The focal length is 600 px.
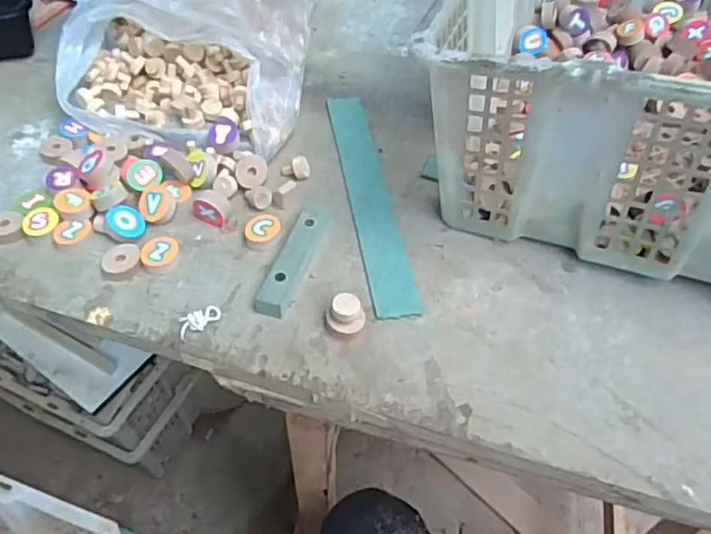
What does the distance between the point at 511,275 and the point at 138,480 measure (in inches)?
37.41

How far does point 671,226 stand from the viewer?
423mm

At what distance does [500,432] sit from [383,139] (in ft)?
1.026

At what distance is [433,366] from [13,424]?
1.105 meters

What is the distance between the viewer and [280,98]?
0.550 meters

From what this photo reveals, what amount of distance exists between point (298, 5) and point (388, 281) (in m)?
0.314

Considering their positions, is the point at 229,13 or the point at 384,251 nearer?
the point at 384,251

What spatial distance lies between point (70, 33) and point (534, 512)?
1.058 metres

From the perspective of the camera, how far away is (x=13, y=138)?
0.570m

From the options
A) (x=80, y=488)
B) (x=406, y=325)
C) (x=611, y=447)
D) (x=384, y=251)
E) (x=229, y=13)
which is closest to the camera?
(x=611, y=447)

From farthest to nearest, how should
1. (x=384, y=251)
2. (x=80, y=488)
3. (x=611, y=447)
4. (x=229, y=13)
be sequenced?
(x=80, y=488)
(x=229, y=13)
(x=384, y=251)
(x=611, y=447)

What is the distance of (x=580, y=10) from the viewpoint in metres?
0.656

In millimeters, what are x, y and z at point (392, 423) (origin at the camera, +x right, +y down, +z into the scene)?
(24, 103, 395)

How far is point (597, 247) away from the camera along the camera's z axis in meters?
0.463

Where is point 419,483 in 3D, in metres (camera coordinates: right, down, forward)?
(0.119, 0.407, 1.128)

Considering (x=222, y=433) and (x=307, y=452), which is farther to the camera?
(x=222, y=433)

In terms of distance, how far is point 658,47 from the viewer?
654mm

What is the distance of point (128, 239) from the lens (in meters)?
0.480

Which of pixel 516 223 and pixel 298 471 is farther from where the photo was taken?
pixel 298 471

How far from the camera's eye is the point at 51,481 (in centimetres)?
114.1

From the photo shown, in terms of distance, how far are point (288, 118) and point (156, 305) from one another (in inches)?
8.57

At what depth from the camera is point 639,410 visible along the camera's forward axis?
40.1 cm

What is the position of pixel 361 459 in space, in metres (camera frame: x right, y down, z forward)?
(0.012, 0.375, 1.173)
